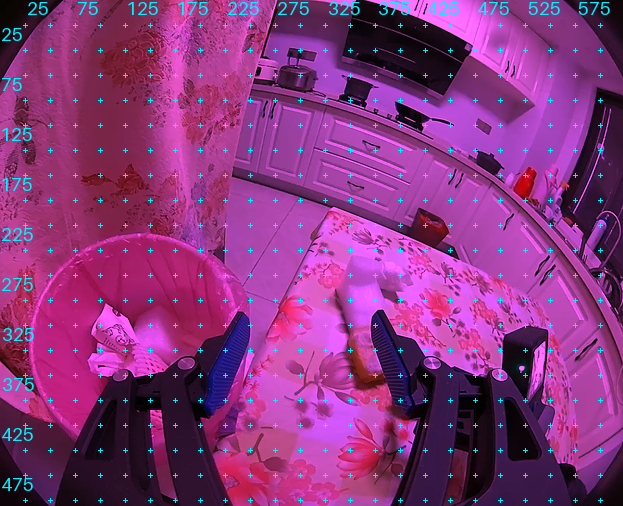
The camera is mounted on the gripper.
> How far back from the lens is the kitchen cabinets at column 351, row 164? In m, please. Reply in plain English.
Around 1.60 m.
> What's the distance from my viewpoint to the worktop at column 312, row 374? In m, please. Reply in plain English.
0.25 m or so.
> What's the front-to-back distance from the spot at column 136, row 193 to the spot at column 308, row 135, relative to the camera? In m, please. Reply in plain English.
Depth difference is 1.28 m.
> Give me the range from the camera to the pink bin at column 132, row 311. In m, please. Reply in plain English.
It's 0.28 m away.
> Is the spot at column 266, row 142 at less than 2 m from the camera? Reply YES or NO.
YES
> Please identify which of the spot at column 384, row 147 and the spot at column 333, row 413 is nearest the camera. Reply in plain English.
It looks like the spot at column 333, row 413 is nearer.
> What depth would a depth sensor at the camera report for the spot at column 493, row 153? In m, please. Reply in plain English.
It's about 1.65 m away.
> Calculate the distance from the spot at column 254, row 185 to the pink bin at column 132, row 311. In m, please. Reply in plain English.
Somewhere around 1.70 m.
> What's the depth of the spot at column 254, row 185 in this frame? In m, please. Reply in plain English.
Maybe 1.83 m.
